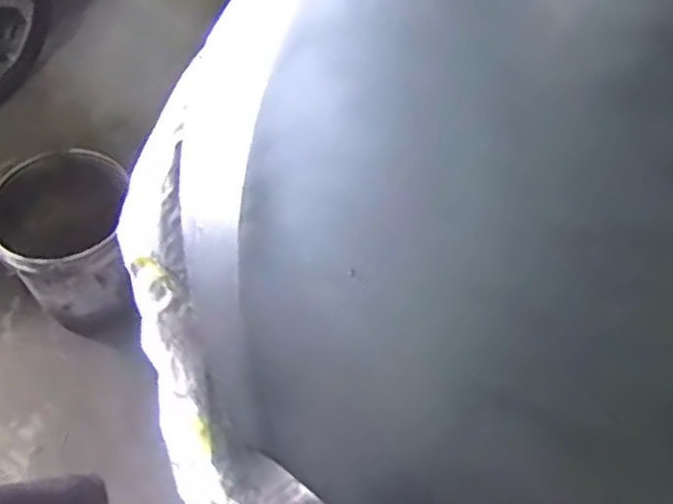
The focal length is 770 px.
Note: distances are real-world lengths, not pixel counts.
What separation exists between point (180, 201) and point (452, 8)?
0.418 m

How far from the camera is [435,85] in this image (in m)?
0.917

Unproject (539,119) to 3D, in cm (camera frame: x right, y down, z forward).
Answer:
(23.4, -15.3, 89.7)

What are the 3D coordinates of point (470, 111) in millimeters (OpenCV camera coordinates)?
(157, -165, 908)

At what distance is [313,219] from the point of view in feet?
2.853

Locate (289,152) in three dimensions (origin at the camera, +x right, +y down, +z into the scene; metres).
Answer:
(-0.055, -0.117, 0.899)

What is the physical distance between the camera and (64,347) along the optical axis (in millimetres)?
1854

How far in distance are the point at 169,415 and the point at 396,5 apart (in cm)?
71.8

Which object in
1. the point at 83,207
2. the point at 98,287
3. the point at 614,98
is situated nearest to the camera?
the point at 614,98

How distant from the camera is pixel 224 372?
88.2 cm

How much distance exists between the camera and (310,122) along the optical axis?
91.9 cm

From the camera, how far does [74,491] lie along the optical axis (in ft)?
1.187

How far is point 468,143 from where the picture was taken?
0.906 meters

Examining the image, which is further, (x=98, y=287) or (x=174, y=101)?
(x=98, y=287)

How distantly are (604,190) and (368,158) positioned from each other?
0.269m

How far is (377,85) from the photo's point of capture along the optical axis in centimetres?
92.7

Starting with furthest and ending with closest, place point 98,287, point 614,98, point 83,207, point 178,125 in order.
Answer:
1. point 83,207
2. point 98,287
3. point 178,125
4. point 614,98

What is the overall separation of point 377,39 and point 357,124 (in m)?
0.113

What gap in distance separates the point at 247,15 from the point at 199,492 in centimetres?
73.4

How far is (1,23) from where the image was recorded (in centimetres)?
246.0

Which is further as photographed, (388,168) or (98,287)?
(98,287)

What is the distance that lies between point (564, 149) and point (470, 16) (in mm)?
198

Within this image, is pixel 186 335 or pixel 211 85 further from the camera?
pixel 211 85
